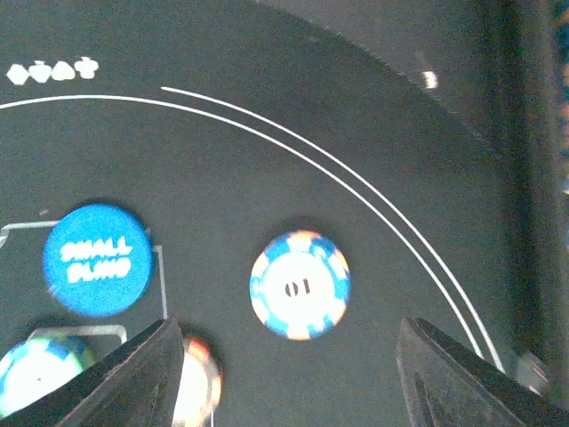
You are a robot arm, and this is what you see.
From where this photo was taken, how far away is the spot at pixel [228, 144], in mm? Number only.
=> 153
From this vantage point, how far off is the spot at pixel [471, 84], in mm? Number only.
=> 150
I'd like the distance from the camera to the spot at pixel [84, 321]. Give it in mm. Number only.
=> 160
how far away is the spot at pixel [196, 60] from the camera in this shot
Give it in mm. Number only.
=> 153
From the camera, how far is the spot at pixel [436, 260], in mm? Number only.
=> 151
